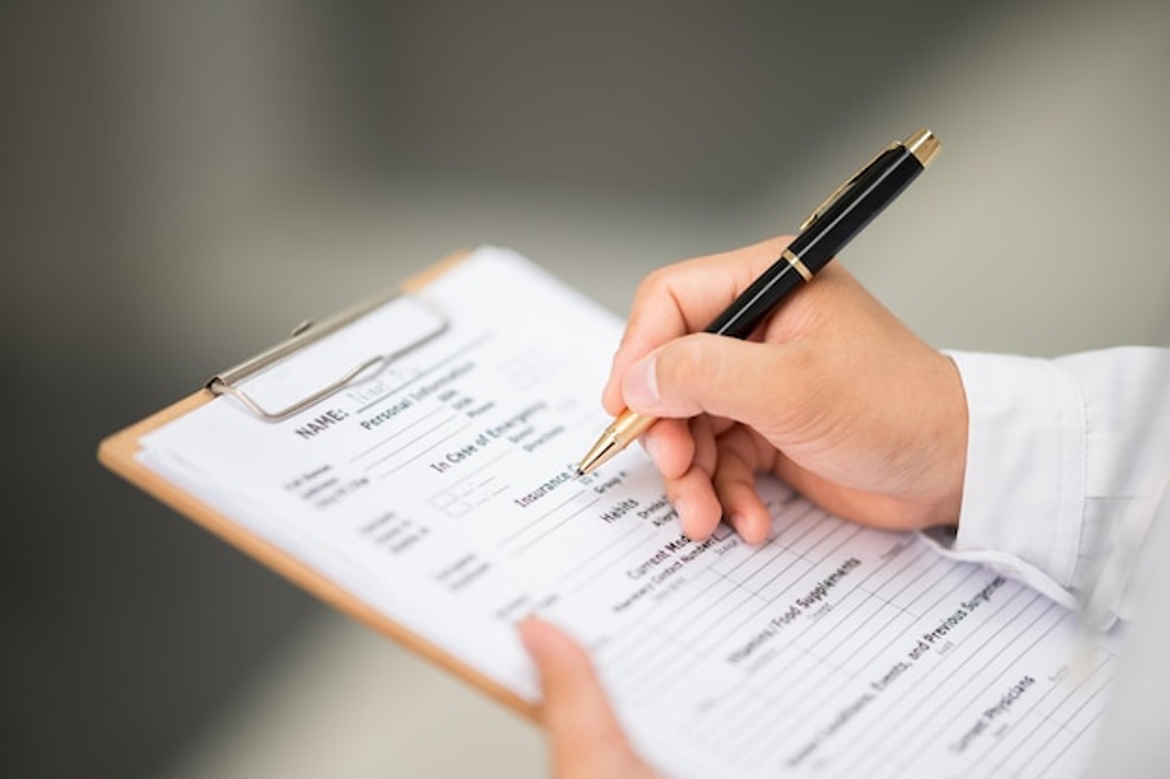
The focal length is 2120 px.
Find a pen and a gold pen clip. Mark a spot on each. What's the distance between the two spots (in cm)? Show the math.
Pen: pixel (799, 264), depth: about 62.7 cm
Gold pen clip: pixel (843, 187), depth: about 63.0 cm
Offset in the image plane: about 2.7 cm
Depth offset = 63.0 - 62.7 = 0.3 cm
Straight-line distance = sqrt(offset in the image plane^2 + depth offset^2) = sqrt(2.7^2 + 0.3^2) = 2.7 cm
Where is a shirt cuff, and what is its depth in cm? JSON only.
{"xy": [1023, 469], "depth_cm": 62.8}
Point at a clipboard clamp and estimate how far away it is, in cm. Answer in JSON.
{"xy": [313, 337], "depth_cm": 67.0}
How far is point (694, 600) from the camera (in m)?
0.59
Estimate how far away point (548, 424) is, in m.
0.65
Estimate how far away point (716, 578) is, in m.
0.60
